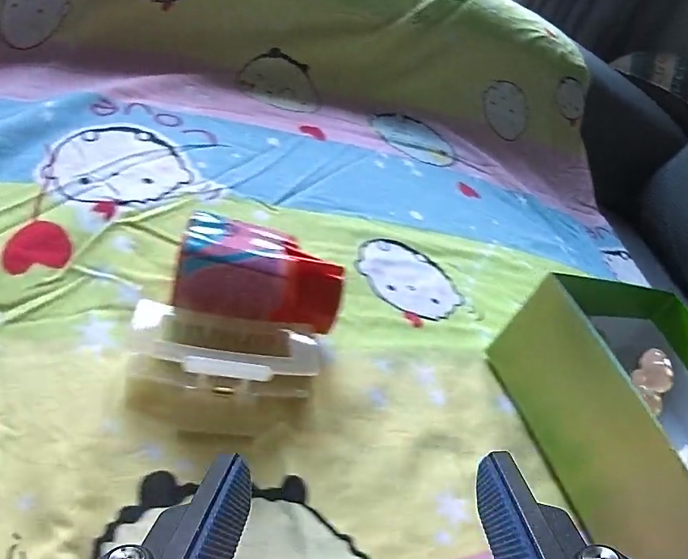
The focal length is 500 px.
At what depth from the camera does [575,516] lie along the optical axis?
0.769 ft

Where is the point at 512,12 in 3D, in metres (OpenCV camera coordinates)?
(0.232, -0.389, 0.613)

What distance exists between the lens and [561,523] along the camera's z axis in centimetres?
8.0

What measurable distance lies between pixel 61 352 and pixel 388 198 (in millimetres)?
287

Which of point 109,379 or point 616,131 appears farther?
point 616,131

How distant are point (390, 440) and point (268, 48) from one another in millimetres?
442

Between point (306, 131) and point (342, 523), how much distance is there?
1.171 ft

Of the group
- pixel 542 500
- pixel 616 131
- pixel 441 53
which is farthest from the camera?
pixel 616 131

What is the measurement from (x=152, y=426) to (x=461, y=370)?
0.594 ft

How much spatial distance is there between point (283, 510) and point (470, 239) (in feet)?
0.97

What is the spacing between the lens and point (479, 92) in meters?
0.60

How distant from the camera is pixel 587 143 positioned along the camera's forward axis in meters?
0.70

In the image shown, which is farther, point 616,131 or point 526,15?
point 616,131

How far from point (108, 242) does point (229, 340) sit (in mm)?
103

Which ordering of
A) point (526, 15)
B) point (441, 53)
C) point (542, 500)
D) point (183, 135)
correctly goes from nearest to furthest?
point (542, 500) → point (183, 135) → point (441, 53) → point (526, 15)

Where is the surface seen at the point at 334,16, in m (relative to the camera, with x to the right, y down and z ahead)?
(-0.014, -0.304, 0.520)

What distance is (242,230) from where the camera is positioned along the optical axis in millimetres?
234

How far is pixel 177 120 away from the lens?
380 millimetres

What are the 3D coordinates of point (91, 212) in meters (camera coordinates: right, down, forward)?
(-0.148, -0.042, 0.266)

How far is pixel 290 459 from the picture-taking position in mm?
207

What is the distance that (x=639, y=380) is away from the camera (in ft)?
0.86

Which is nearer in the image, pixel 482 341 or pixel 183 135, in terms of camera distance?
pixel 482 341

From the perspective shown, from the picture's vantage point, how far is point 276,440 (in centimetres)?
21.2
